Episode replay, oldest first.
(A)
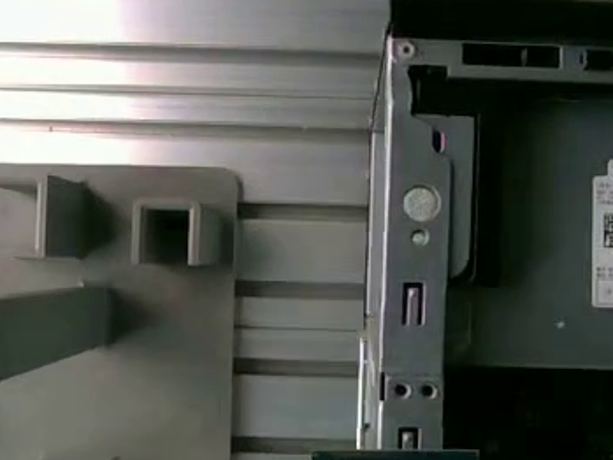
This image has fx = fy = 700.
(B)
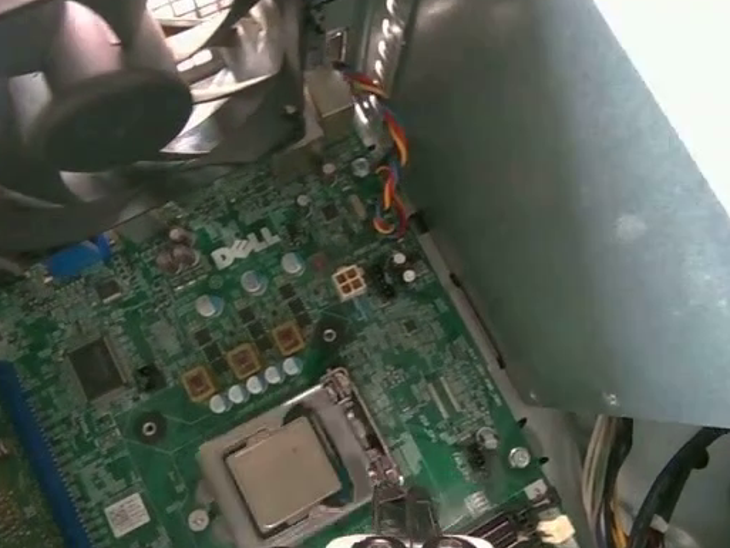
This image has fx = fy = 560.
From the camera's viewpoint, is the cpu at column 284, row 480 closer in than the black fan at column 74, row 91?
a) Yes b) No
b
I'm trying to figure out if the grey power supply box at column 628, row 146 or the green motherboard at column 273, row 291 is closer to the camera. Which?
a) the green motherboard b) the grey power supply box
b
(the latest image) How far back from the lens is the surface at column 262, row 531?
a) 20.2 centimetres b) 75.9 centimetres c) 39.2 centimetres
a
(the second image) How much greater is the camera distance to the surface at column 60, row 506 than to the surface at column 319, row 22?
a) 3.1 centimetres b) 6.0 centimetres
b
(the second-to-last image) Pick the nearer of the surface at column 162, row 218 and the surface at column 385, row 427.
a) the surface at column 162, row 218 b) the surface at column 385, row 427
b
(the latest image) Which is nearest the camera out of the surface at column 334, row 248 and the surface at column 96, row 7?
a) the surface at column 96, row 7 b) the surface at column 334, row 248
a
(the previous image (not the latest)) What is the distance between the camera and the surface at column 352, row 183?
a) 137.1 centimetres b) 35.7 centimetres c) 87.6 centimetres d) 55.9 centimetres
b
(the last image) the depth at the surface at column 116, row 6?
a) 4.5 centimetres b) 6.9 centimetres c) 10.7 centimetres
c
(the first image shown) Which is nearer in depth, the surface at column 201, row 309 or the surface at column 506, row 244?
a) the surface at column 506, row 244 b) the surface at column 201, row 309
a
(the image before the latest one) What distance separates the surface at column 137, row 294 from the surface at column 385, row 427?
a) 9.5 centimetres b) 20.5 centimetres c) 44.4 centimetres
b
